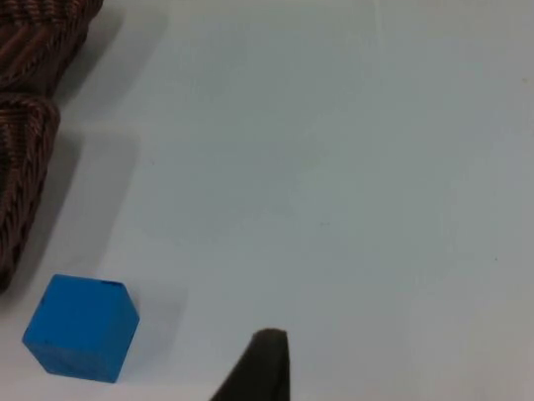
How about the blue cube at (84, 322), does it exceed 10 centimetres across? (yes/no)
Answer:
No
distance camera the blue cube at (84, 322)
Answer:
The blue cube at (84, 322) sits about 15.1 inches away.
